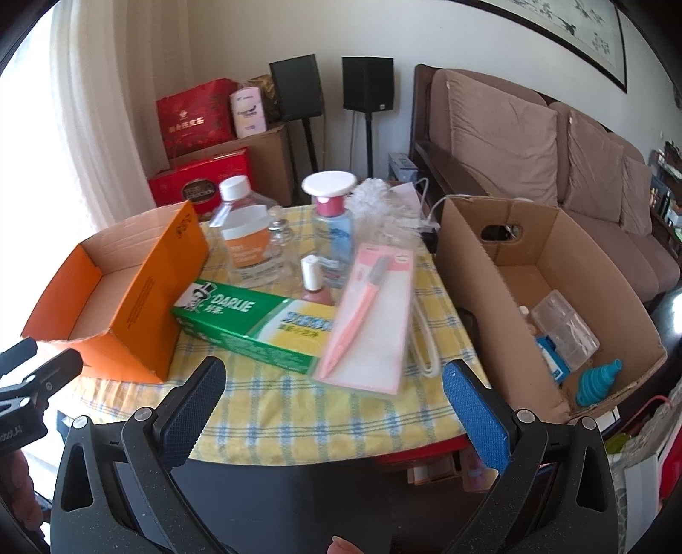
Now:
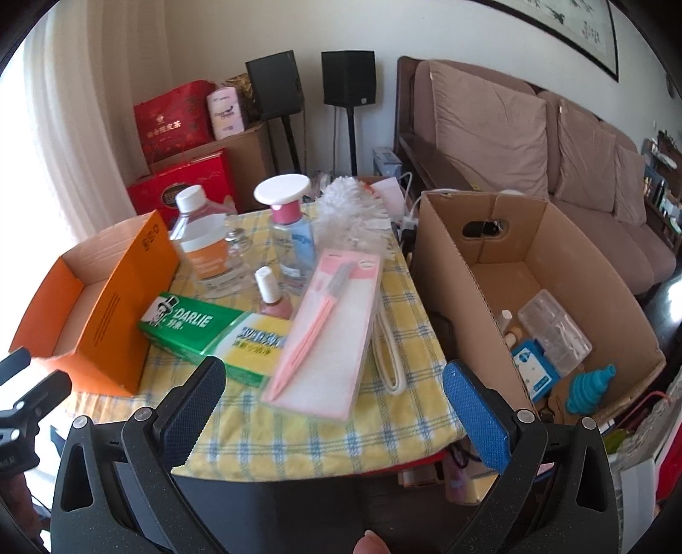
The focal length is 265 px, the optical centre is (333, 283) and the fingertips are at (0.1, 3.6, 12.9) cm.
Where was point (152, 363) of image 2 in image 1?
[182, 350]
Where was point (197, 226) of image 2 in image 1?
[238, 216]
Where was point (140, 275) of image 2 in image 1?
[173, 262]
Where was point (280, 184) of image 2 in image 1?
[326, 179]
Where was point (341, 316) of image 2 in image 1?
[381, 303]
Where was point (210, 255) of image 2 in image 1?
[251, 244]
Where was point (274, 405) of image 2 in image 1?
[325, 384]
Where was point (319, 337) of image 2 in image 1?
[364, 322]
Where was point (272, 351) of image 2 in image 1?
[319, 334]
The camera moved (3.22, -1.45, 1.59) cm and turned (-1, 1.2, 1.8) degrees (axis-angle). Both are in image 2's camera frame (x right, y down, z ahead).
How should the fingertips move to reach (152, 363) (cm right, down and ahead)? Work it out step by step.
In image 1: (182, 350)
Lens distortion: too large to triangulate
Estimated depth ≈ 23.5 cm
Right of the camera ≈ -20.2 cm
Down from the camera ≈ 9.0 cm
From the fingertips = (right, down, depth) - fingertips = (-20.2, 9.0, 23.5) - (0.1, 3.6, 12.9) = (-20.3, 5.4, 10.6) cm
Would the fingertips close on that exact spot? no
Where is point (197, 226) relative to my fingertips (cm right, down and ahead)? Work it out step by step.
In image 1: (238, 216)
Lens distortion: too large to triangulate
Estimated depth ≈ 22.8 cm
Right of the camera ≈ -13.2 cm
Down from the camera ≈ -5.4 cm
From the fingertips = (right, down, depth) - fingertips = (-13.2, -5.4, 22.8) - (0.1, 3.6, 12.9) = (-13.3, -9.0, 9.9) cm
Would the fingertips close on that exact spot? no
